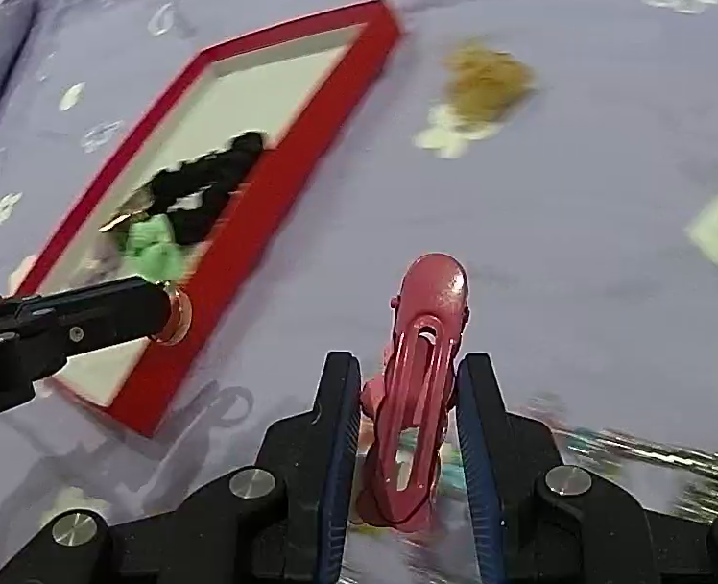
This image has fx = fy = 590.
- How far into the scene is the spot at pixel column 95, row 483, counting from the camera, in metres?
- 0.25 metres
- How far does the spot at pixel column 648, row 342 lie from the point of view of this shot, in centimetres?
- 18 centimetres
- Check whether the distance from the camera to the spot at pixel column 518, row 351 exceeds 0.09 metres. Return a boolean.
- true
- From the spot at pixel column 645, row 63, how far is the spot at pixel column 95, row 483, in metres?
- 0.32 metres
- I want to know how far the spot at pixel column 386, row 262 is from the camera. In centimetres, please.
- 25 centimetres
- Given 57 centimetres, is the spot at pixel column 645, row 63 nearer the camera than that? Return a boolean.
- true
